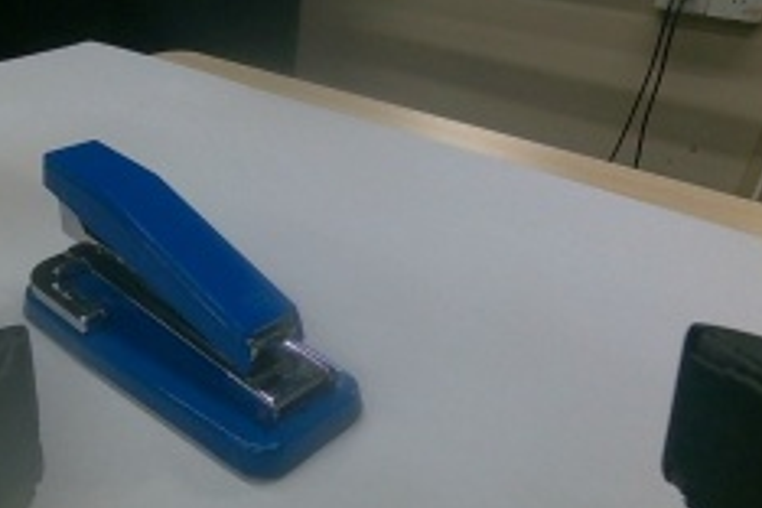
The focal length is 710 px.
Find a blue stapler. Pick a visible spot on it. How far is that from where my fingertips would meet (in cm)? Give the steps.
Where the fingertips would meet: at (344, 350), depth ≈ 11.2 cm
Blue stapler: at (154, 301), depth ≈ 23.5 cm
Forward = object depth - fingertip depth = 23.5 - 11.2 = 12.3 cm
Right of the fingertips ≈ -5.3 cm
Down from the fingertips ≈ -0.9 cm
Total distance = √(forward² + right² + down²) = √(12.3² + (-5.3)² + (-0.9)²) = 13.4 cm
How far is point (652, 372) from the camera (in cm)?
24.7
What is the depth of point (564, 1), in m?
1.317
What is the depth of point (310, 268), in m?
0.304
